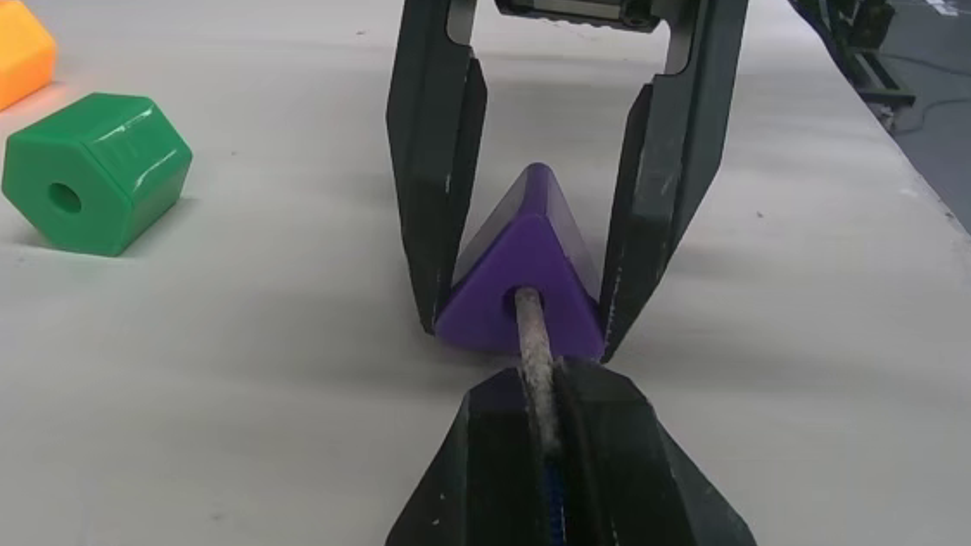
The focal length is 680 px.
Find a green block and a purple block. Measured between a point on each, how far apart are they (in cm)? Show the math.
Green block: at (94, 171), depth ≈ 14.6 cm
Purple block: at (524, 261), depth ≈ 11.6 cm
Gap across the image ≈ 9.4 cm
Depth gap = 14.6 − 11.6 = 3.0 cm
Straight-line distance = √(gap across the image² + depth gap²) = √(9.4² + 3.0²) = 9.9 cm
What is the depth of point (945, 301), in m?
0.153
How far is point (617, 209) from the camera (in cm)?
12.3
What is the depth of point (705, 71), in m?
0.116
